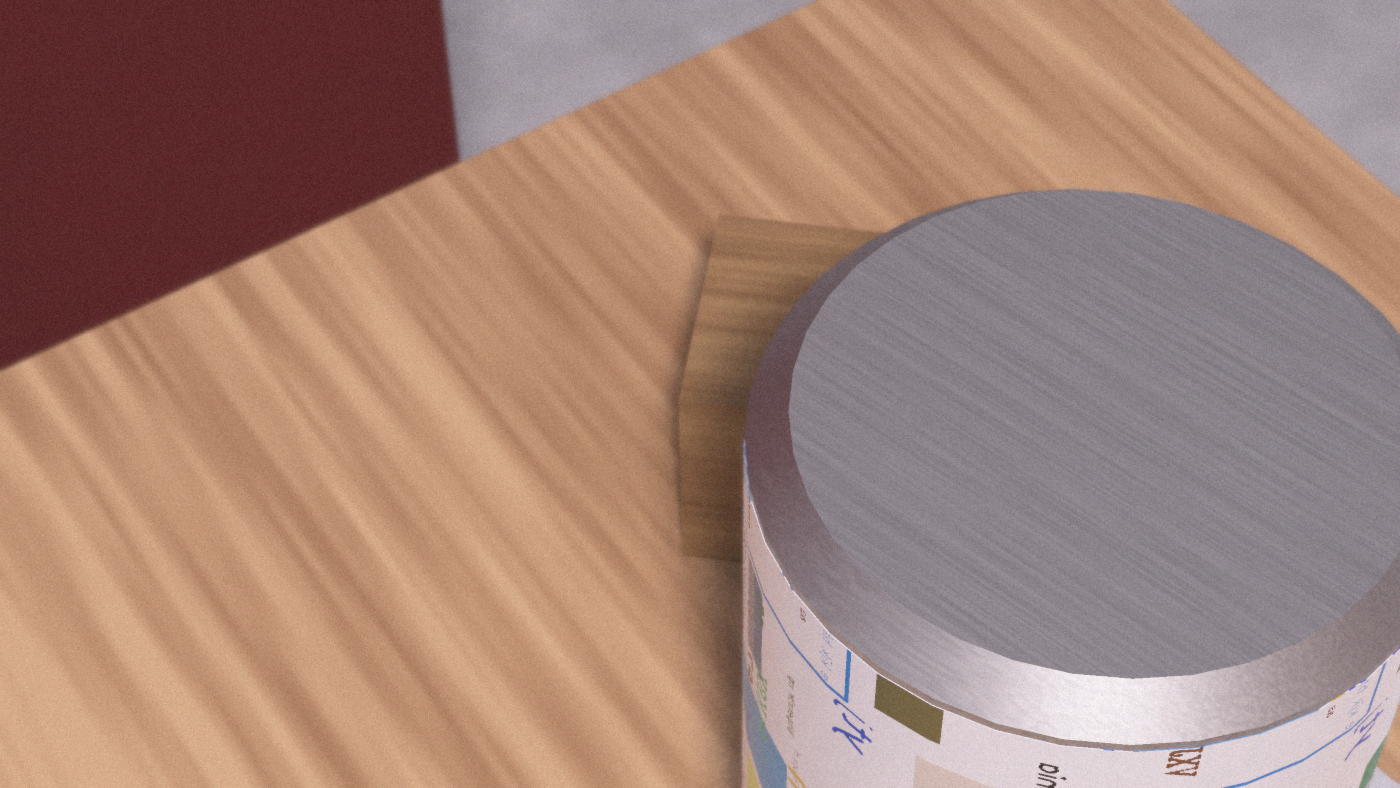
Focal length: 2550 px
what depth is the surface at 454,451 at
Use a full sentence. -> The surface at 454,451 sits 38.9 cm from the camera.
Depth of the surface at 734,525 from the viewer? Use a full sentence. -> The surface at 734,525 is at a depth of 36.8 cm.
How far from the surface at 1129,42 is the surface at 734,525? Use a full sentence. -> The distance separating the surface at 734,525 and the surface at 1129,42 is roughly 13.3 cm.
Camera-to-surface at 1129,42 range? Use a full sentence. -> In this image, the depth of the surface at 1129,42 is roughly 44.6 cm.
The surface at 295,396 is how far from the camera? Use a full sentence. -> The distance from the camera to the surface at 295,396 is 39.6 cm.
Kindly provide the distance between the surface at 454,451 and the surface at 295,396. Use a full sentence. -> The 3D distance between the surface at 454,451 and the surface at 295,396 comes to 2.8 cm.
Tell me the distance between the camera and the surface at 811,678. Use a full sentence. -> The camera is separated from the surface at 811,678 by 23.3 cm.
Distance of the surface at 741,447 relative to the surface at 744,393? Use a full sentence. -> The straight-line distance between the surface at 744,393 and the surface at 741,447 is 0.9 cm.
